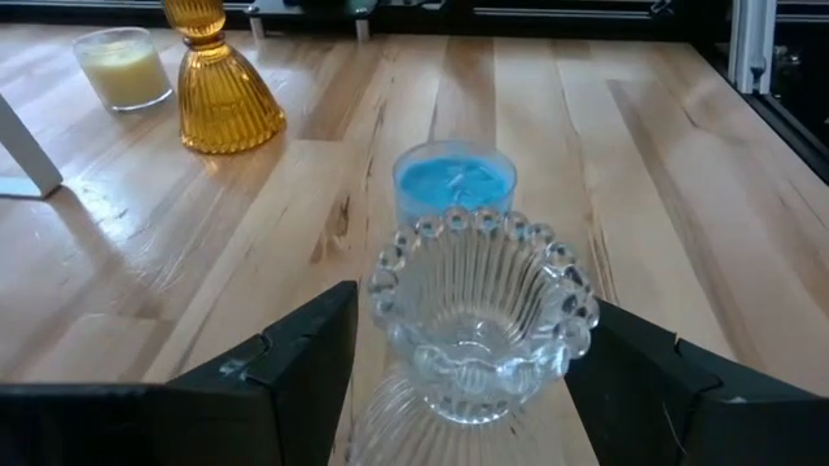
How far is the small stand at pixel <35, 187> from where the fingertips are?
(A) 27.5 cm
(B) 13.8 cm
A

